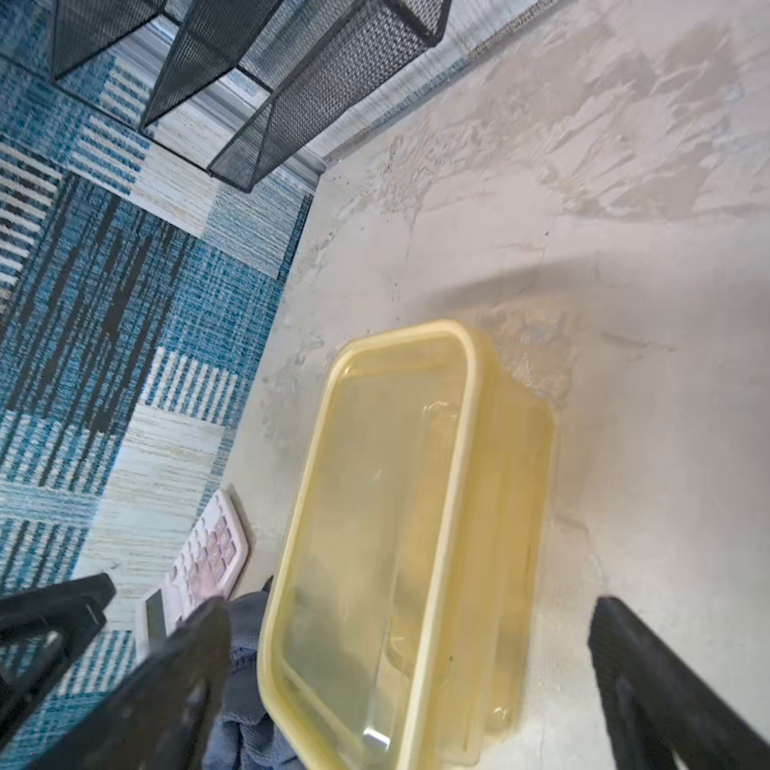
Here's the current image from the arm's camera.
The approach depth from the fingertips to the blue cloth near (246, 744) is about 0.07 m.
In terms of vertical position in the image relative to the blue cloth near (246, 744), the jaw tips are further up.
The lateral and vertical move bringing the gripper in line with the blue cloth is 0.10 m left and 0.20 m down.
